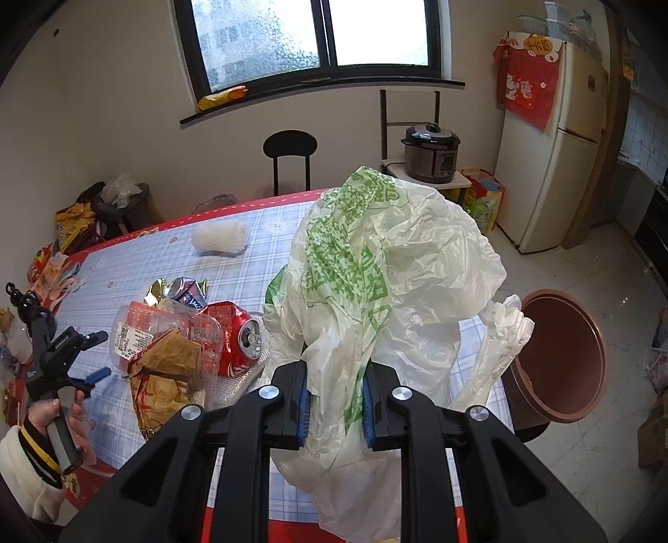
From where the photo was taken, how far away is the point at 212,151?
1.146 metres

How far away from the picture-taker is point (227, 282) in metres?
0.438

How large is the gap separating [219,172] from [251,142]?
0.803 feet

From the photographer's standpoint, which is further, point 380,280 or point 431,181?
point 431,181

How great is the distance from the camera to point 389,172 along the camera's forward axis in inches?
51.59

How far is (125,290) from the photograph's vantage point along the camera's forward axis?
462 millimetres

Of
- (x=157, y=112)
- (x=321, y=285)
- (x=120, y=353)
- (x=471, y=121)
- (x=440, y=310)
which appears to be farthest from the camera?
(x=471, y=121)

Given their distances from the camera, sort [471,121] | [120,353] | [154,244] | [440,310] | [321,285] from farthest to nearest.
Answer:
[471,121] > [154,244] > [120,353] > [440,310] > [321,285]

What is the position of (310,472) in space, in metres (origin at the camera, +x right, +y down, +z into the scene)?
(-0.010, 0.083, 0.082)

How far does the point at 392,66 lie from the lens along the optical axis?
1.094 meters

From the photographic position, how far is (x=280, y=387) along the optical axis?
85 mm

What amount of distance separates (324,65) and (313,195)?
1024 millimetres

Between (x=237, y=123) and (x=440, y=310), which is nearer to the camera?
(x=440, y=310)

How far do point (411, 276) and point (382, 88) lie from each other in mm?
1381

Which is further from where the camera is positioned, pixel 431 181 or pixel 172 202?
pixel 172 202

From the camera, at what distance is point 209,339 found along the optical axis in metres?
0.260

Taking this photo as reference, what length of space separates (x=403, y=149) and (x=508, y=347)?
4.929ft

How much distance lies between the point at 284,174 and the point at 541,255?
5.667 feet

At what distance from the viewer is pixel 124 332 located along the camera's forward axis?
0.283 meters

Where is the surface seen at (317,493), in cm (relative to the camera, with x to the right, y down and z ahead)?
(-0.7, 10.3, 8.7)

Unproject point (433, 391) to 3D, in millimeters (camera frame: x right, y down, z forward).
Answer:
(57, 68, 127)

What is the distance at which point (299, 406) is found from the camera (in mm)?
77

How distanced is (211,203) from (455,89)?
1.582 metres
